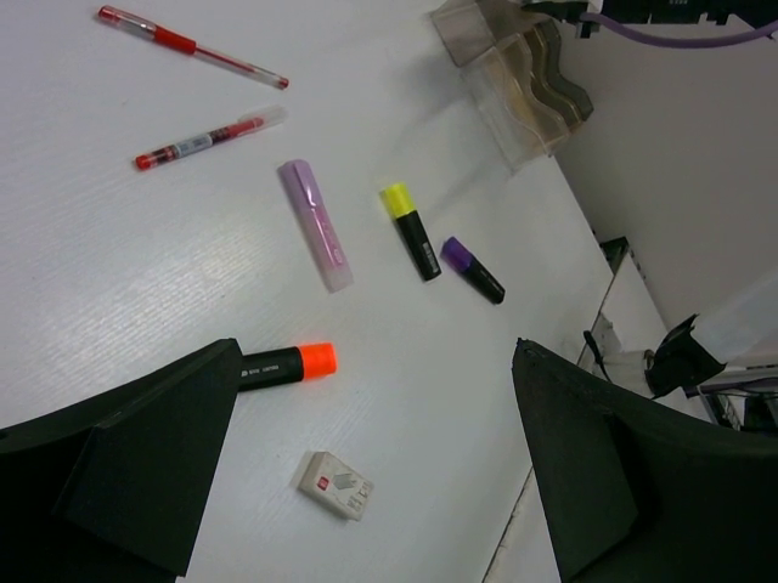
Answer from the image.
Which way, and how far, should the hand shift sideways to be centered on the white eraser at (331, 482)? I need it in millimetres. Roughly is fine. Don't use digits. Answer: Left: forty millimetres
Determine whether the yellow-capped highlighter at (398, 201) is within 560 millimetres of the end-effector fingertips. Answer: Yes
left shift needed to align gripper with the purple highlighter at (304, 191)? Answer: Yes
